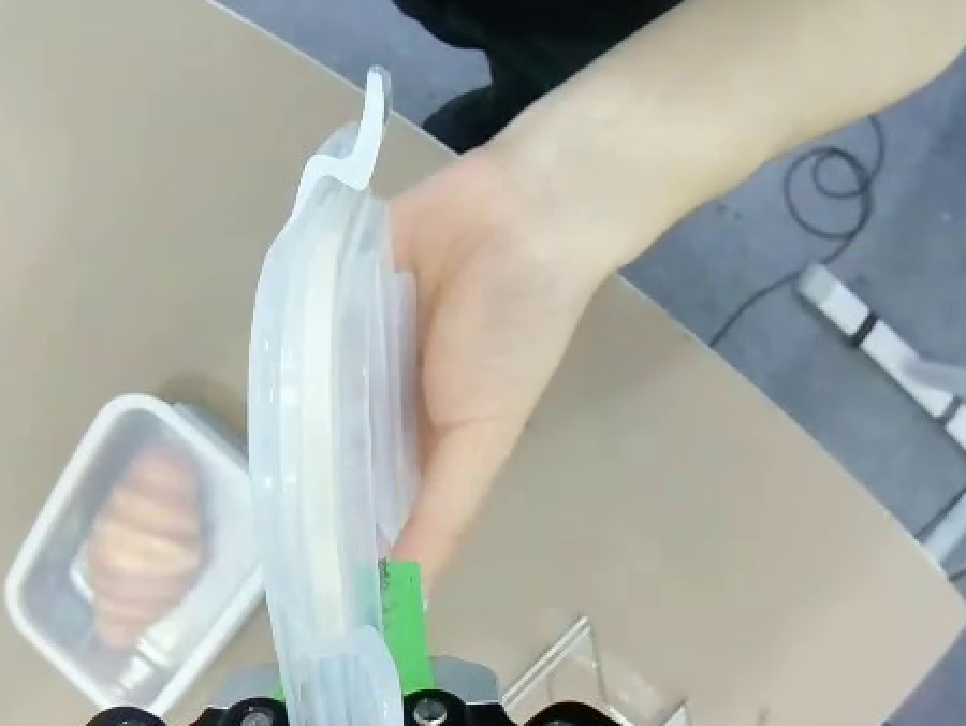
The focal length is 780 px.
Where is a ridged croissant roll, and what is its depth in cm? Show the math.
Pixel: (144, 548)
Endpoints: (144, 449), (144, 630)
Apparent size = 630 - 449 = 181 px
Real size: about 12.1 cm
Depth = focal length * real size / apparent size = 780 * 12.1 / 181 = 52.1 cm
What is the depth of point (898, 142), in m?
1.10
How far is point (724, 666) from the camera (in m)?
0.40
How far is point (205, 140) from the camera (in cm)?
47.2
